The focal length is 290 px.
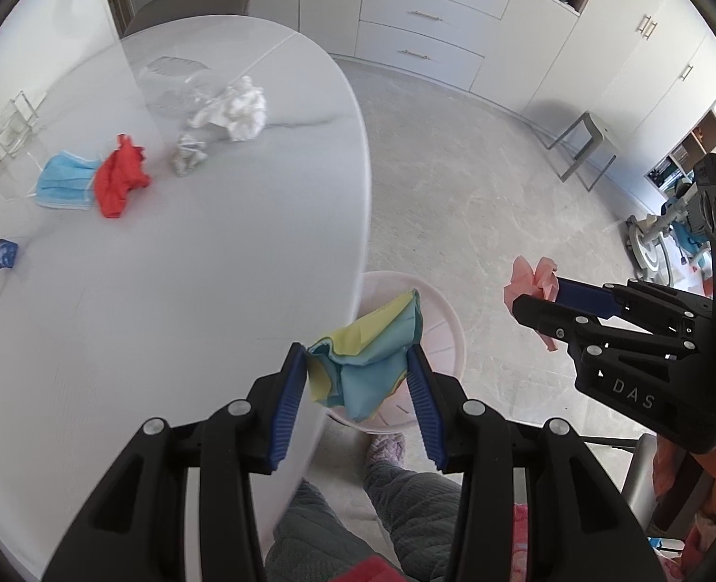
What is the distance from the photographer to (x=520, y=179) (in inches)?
51.28

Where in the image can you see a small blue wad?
(5,252)

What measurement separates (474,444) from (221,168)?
0.275m

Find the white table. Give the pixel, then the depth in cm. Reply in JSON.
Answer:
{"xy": [194, 269], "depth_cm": 20.0}

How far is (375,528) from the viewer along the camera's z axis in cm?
74.3

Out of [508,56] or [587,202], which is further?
[587,202]

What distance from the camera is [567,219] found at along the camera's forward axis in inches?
49.96

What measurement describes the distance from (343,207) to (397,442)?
78.9cm

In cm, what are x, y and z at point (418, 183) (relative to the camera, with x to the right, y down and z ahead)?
(26.2, -46.4, 118.8)

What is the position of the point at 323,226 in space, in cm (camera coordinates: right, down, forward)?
(-2.7, -5.1, 22.4)

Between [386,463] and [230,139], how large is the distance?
846mm

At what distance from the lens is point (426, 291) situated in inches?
17.98

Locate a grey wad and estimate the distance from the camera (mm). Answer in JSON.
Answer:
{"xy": [187, 156], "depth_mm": 215}

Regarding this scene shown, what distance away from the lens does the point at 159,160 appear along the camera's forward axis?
0.230m

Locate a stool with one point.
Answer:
(583,147)

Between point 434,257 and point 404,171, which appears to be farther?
point 404,171

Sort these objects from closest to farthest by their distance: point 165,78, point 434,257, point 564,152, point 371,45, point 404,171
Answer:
point 165,78
point 434,257
point 404,171
point 371,45
point 564,152

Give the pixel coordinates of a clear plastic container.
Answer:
(178,80)

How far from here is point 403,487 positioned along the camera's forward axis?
471 millimetres

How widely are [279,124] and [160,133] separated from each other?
0.147m

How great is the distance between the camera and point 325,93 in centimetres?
28.3

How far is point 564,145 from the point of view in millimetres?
1503

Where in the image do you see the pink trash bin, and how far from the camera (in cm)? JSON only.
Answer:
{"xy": [447, 336], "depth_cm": 46.3}
